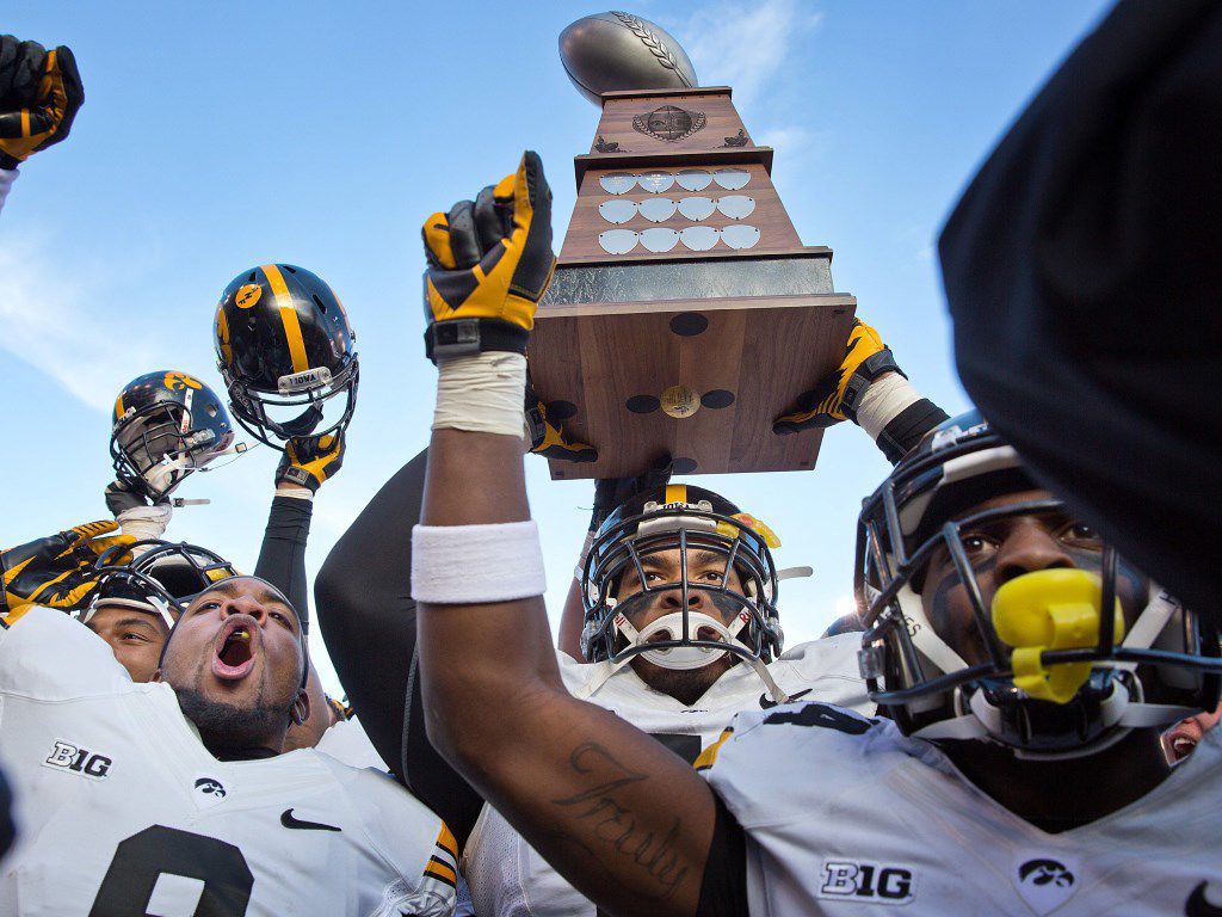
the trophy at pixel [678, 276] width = 1.2ft.
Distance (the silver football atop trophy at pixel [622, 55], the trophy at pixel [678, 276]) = 2.4ft.
